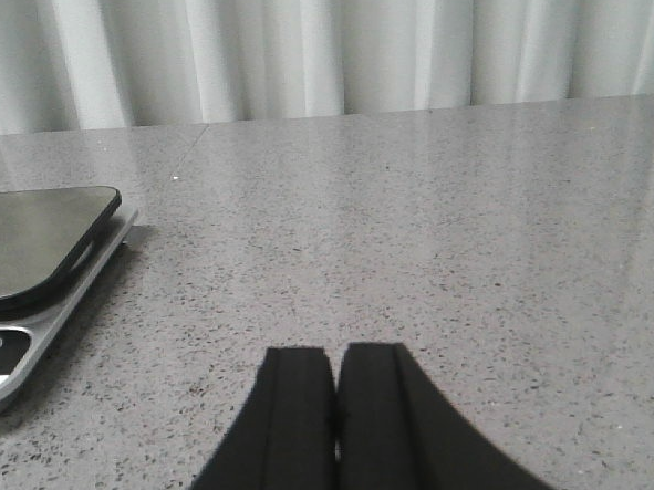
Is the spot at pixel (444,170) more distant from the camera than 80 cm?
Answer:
Nope.
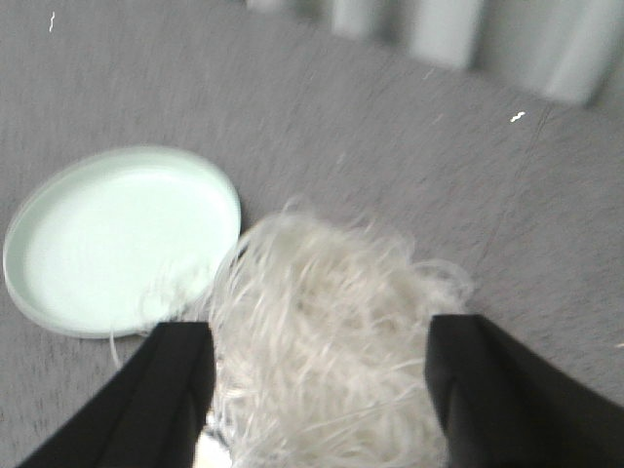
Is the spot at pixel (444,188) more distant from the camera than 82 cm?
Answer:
Nope.
